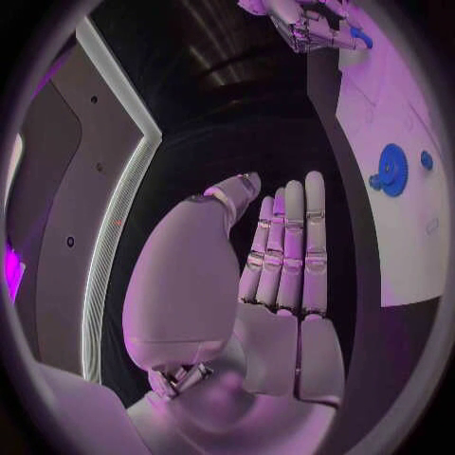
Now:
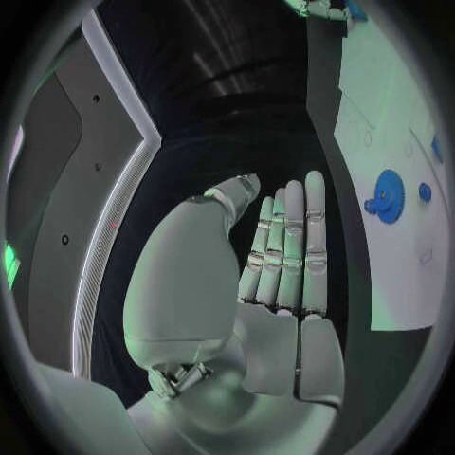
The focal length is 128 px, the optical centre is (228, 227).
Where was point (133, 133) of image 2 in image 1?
[133, 130]
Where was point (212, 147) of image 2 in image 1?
[213, 138]
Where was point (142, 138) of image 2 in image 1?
[142, 135]
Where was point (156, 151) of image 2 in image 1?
[157, 146]
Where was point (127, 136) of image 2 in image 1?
[127, 135]
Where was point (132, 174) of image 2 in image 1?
[134, 172]
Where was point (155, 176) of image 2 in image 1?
[157, 172]
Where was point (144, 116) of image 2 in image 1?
[143, 113]
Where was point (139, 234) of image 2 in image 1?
[144, 230]
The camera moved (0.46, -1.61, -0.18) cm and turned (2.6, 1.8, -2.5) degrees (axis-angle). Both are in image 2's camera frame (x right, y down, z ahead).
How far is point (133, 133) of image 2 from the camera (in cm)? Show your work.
In image 1: (133, 130)
Lens distortion: too large to triangulate
Depth ≈ 107.9 cm
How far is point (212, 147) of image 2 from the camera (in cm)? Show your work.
In image 1: (213, 138)
Lens distortion: too large to triangulate
Depth ≈ 94.5 cm
